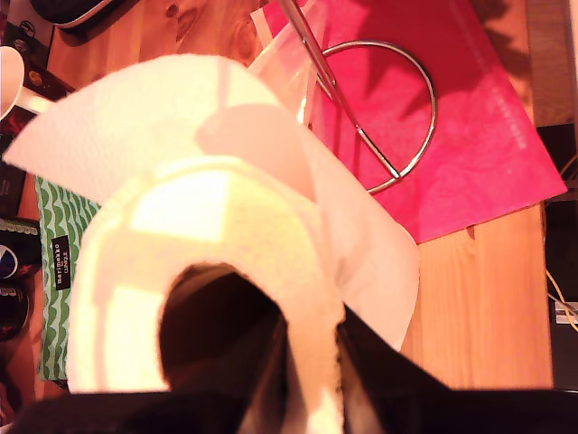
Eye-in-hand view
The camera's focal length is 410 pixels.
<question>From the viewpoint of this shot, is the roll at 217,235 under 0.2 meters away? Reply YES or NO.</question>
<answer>YES.</answer>
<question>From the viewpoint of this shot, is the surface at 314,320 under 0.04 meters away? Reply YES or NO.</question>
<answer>NO.</answer>
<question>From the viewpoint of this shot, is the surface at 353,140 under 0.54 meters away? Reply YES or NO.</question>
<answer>YES.</answer>
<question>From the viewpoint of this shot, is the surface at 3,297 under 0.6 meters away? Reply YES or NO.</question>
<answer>YES.</answer>
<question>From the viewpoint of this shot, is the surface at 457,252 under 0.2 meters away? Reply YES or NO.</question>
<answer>NO.</answer>
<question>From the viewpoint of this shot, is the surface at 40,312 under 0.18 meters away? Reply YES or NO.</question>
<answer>NO.</answer>
